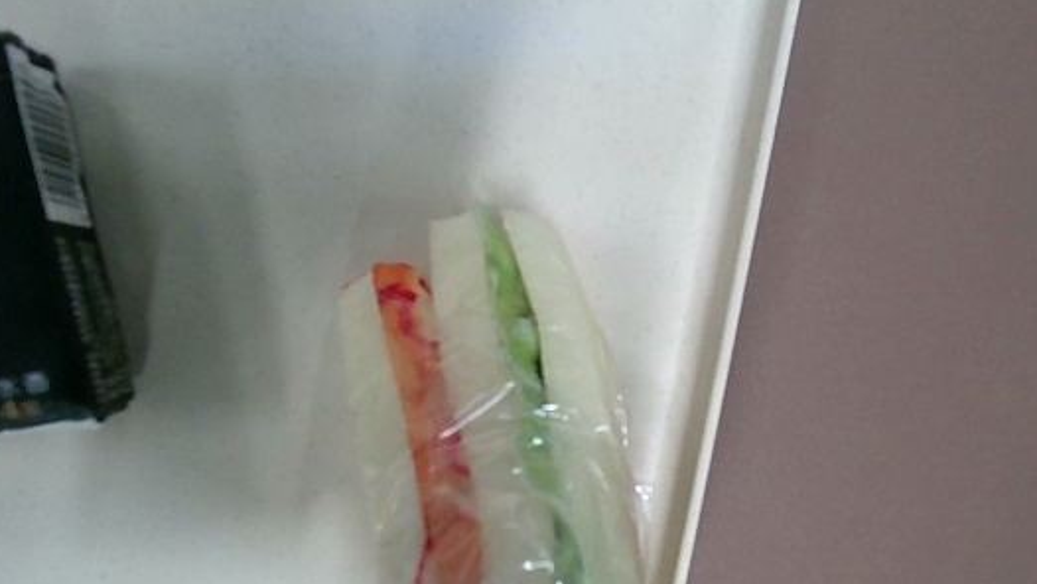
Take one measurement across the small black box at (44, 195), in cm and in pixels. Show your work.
Actual span ≈ 7.5 cm
Endpoints: (44, 56), (44, 423)
Span in the image = 423 - 56 = 367 px
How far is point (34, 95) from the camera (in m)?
0.146
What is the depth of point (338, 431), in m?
0.184
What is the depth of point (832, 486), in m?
0.221
